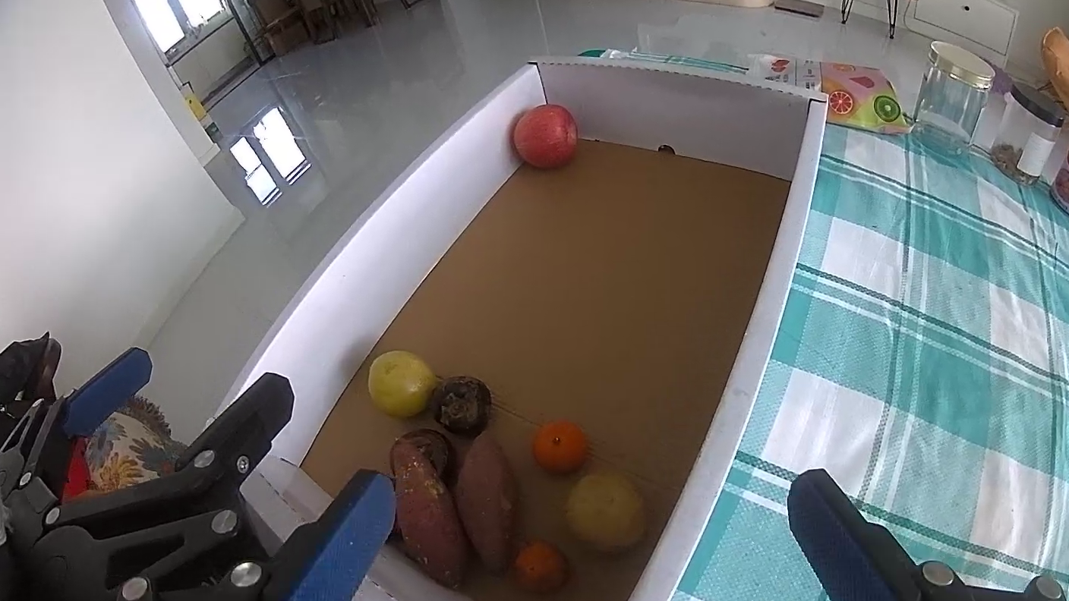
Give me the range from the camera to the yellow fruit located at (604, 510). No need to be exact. 0.25 m
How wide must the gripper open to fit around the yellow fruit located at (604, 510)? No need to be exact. 0.04 m
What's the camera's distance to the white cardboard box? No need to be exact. 0.39 m
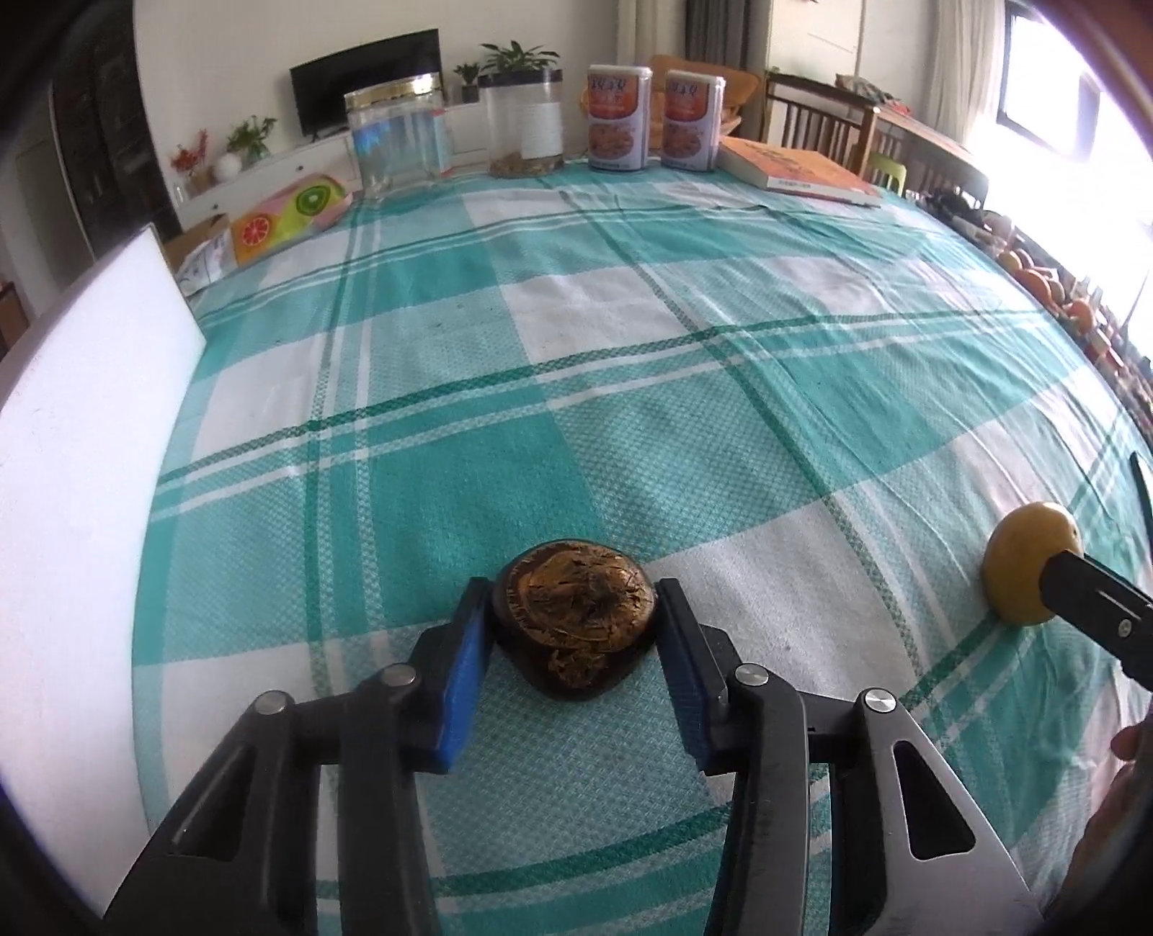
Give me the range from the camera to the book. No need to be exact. 0.37 m
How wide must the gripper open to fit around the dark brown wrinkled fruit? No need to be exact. 0.04 m
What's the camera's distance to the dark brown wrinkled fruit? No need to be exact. 0.10 m
